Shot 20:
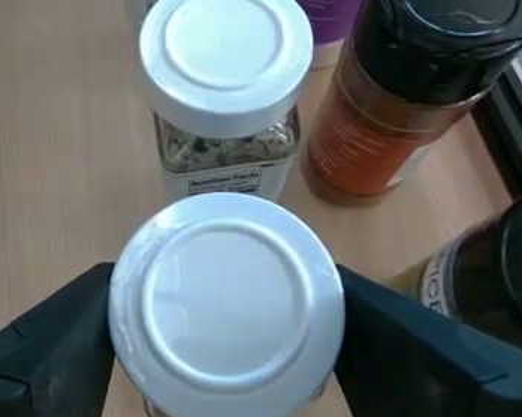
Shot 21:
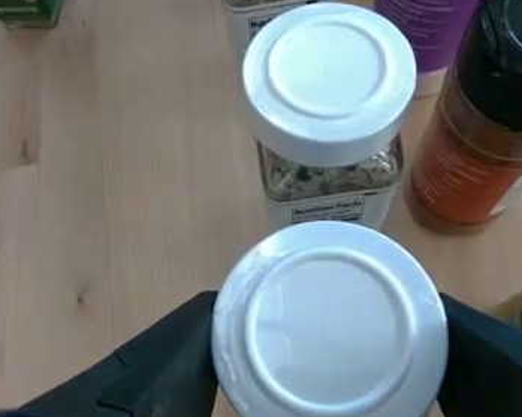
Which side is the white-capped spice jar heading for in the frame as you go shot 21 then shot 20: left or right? Left.
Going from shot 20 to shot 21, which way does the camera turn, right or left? Left.
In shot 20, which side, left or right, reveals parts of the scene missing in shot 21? Right.
